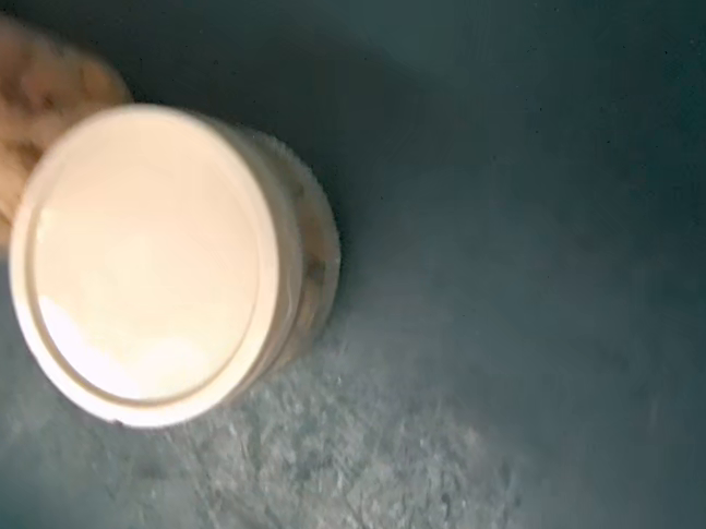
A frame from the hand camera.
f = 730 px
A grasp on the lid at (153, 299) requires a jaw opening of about 8.0 centimeters.
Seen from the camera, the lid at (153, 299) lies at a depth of 19.6 centimeters.
